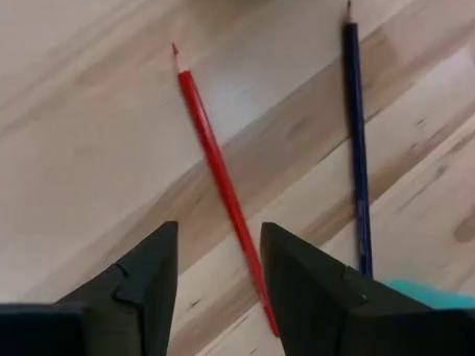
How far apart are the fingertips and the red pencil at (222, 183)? 0.078 m
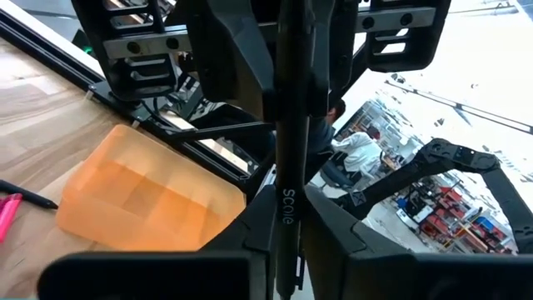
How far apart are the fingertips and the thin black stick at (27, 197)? 0.362 m
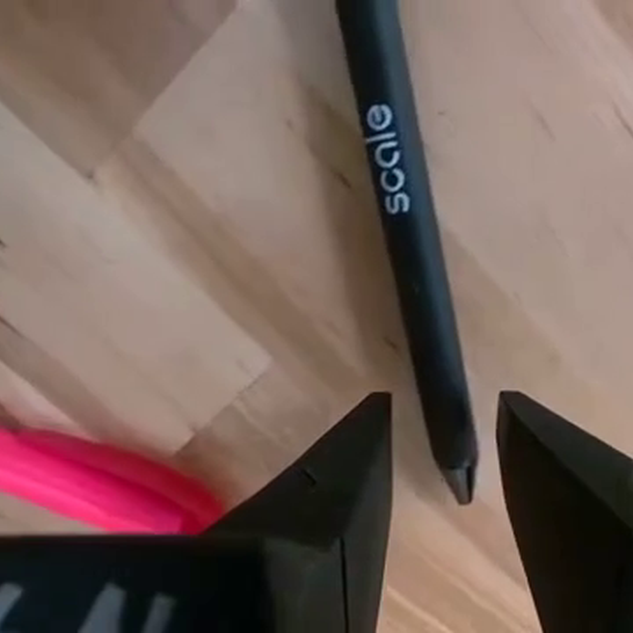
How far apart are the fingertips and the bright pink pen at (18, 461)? 0.092 m
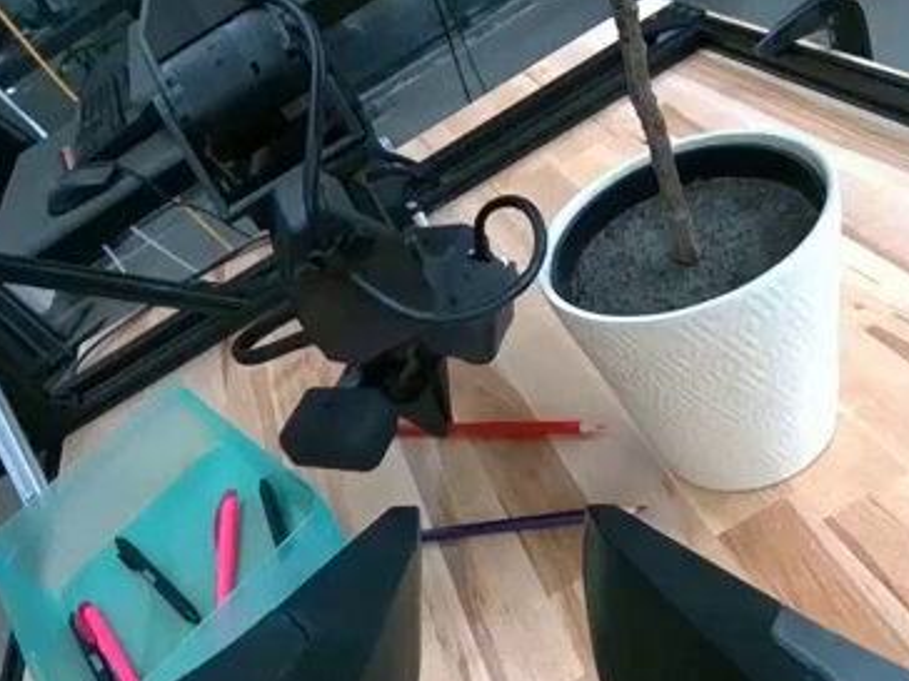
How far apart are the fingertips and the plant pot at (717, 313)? 0.231 m
